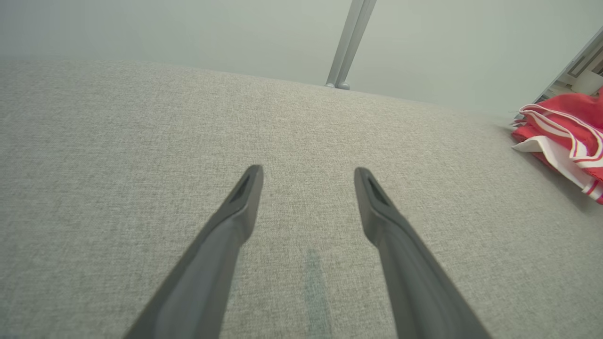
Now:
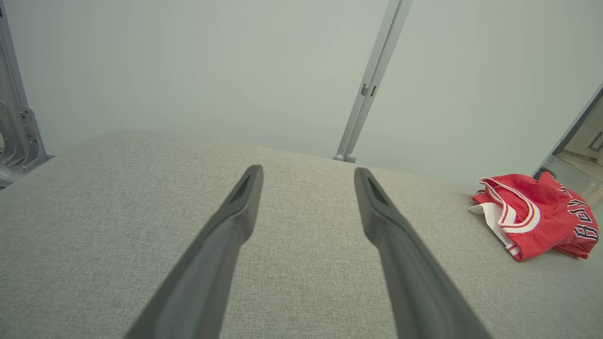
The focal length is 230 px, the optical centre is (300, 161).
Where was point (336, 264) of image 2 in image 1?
[376, 277]
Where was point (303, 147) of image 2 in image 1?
[283, 76]
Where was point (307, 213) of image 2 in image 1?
[310, 178]
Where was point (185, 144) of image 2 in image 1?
[84, 72]
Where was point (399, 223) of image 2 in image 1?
on the gripper
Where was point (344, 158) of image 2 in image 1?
[335, 88]
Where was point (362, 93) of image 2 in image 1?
out of view
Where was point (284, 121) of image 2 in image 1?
[254, 37]
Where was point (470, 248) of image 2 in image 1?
[538, 205]
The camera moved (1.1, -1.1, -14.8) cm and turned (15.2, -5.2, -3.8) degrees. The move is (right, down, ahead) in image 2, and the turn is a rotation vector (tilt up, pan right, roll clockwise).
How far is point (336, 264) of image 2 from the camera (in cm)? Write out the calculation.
Same point in image 1: (376, 277)
Lens distortion: small
Without the rotation = (376, 277) rotated by (-15.2, 5.2, 3.8) degrees = (407, 382)
Parallax in y = 382 − 264 = 118 px
Pixels from centre = 382 − 161 = 221 px
Depth = (focal length × move down − pixels from centre × move ahead) / parallax = (230 × (-1.1) − 221 × (-14.8)) / 118 = (-253 − (-3270.8)) / 118 = 3017.8 / 118 = 25.6 cm
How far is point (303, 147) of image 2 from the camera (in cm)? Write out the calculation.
Same point in image 1: (283, 76)
Lens distortion: small
Without the rotation = (283, 76) rotated by (-15.2, 5.2, 3.8) degrees = (308, 140)
Parallax in y = 140 − 147 = -7 px, too small to triangulate
Estimated depth ≈ 77.5 cm
